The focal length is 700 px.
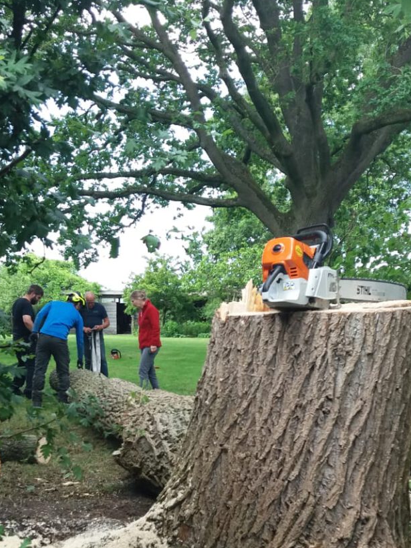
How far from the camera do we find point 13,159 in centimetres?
263

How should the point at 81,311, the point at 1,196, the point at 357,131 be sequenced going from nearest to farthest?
the point at 1,196
the point at 81,311
the point at 357,131

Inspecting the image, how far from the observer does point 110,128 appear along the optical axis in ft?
34.4

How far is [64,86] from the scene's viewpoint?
2.53m

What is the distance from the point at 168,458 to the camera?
5421 millimetres

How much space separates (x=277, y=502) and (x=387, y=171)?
14580 millimetres

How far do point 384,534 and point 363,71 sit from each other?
38.9ft

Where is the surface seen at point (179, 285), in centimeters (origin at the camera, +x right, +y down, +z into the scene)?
(-119, 57, 3200)

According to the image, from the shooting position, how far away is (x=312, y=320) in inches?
132

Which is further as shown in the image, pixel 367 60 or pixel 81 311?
pixel 367 60

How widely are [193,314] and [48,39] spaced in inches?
1166

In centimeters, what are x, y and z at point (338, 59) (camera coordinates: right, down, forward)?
(214, -342, 1191)

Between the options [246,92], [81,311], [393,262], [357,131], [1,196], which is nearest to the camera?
[1,196]

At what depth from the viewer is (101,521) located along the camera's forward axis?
487cm

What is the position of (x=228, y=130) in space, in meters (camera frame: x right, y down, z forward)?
(0.47, -2.92, 15.08)

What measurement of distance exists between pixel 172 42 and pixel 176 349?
10087 mm

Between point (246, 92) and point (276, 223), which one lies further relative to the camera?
point (246, 92)

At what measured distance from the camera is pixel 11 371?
2.46 m

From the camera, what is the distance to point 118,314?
4324 cm

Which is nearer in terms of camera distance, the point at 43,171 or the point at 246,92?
the point at 43,171

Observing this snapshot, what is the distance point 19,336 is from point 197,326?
73.4 feet

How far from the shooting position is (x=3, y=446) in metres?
6.55

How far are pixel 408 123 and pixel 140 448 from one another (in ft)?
32.7
